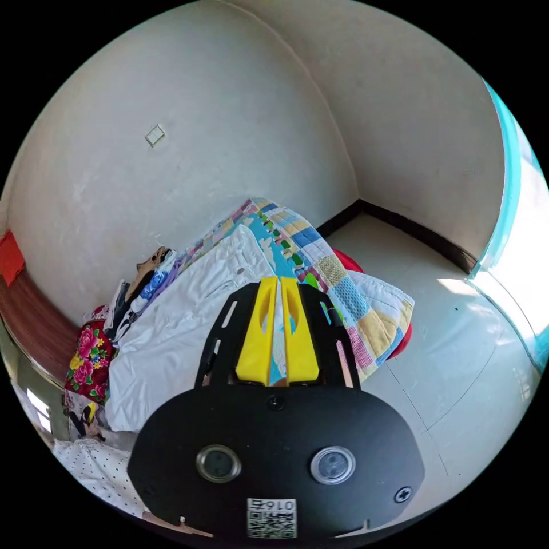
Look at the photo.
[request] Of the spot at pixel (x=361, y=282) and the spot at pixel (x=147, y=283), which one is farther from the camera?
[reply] the spot at pixel (x=147, y=283)
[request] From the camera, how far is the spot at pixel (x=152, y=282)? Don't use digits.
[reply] ninety centimetres
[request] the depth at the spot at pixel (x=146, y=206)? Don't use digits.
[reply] ninety-nine centimetres
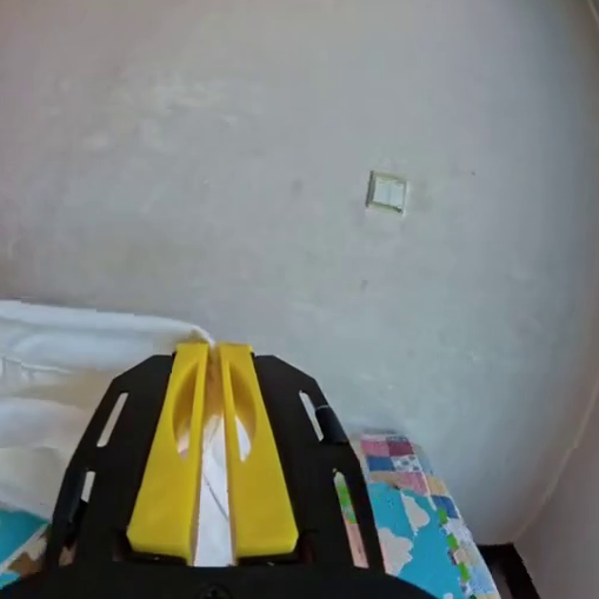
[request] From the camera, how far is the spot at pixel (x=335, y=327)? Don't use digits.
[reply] one hundred twenty-seven centimetres
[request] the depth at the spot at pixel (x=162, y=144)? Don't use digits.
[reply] one hundred fourteen centimetres
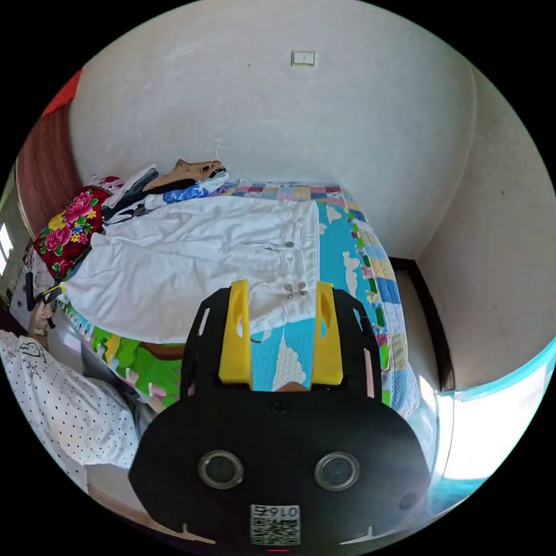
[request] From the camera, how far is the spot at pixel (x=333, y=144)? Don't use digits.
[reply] eighty-two centimetres
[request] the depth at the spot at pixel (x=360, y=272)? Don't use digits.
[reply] forty-eight centimetres
